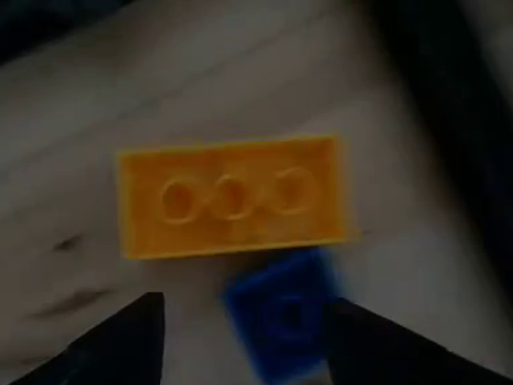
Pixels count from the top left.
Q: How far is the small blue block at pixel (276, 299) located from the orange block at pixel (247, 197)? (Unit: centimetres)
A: That's roughly 3.6cm.
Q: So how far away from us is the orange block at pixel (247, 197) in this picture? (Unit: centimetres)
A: 13.0cm.
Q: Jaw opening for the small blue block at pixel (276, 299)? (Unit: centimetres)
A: 3.5cm or so.
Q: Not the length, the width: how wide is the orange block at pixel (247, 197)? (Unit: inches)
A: I'd put it at 1.2in.
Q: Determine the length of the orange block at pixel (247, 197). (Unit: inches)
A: around 2.6in
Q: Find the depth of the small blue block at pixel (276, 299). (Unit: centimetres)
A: The small blue block at pixel (276, 299) sits about 14.1cm away.
